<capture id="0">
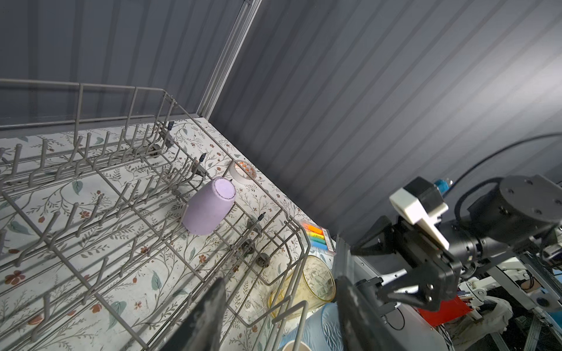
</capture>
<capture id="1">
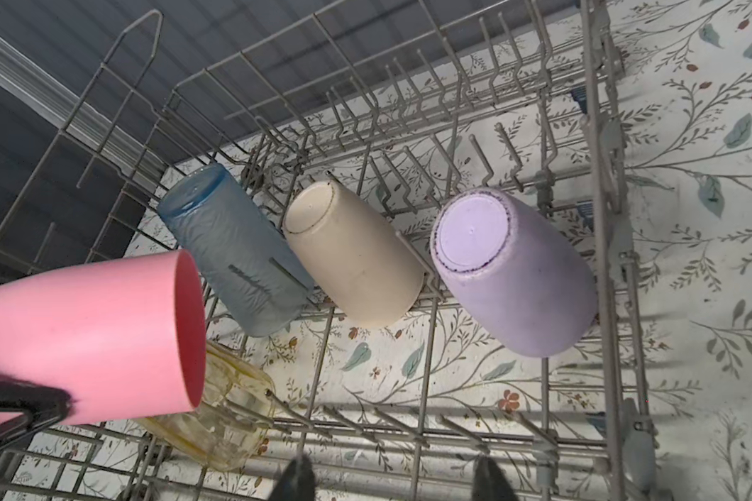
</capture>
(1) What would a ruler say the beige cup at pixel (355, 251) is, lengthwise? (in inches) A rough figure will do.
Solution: 5
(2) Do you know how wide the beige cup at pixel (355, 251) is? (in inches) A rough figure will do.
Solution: 3
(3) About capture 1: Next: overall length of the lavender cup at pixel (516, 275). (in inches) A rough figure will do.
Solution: 5
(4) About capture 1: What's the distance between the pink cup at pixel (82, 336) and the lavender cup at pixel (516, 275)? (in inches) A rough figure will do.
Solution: 8
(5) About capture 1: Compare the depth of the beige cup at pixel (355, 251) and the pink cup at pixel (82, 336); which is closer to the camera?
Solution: pink cup
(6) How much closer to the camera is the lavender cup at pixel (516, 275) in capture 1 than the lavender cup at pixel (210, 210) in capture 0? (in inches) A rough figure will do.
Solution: 5
